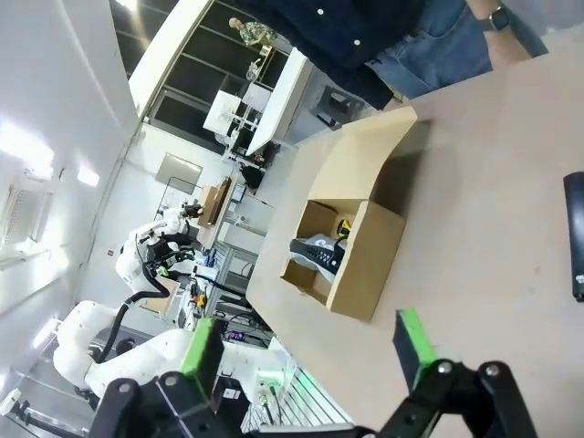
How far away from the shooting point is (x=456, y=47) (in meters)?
0.52

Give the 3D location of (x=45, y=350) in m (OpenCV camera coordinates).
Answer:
(-3.538, 1.795, 3.518)

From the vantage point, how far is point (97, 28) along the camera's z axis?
2219 millimetres

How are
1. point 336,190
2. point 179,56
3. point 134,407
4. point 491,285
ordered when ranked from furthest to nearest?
1. point 179,56
2. point 336,190
3. point 491,285
4. point 134,407

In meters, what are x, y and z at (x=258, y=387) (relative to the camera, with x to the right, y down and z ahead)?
(-0.100, 0.493, 0.918)

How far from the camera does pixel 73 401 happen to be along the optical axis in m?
2.82

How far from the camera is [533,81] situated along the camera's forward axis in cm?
34.0

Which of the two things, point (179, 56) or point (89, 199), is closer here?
point (89, 199)

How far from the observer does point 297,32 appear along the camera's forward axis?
61.2cm

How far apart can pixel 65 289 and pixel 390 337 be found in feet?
17.89

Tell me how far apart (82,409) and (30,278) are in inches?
62.64

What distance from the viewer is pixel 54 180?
279.8 centimetres

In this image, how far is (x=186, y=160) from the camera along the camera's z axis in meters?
5.83

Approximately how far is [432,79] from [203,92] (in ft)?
20.10

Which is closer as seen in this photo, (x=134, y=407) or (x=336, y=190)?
(x=134, y=407)

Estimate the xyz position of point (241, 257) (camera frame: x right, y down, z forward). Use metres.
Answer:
(-0.412, 0.262, 2.669)

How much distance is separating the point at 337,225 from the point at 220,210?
166.8 cm

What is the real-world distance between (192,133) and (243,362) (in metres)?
5.69

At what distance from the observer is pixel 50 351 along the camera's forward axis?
3.54m

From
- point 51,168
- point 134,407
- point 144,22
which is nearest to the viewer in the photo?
point 134,407

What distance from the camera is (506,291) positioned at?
12.19 inches

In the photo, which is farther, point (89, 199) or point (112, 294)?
point (112, 294)

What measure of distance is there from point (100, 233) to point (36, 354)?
2614mm
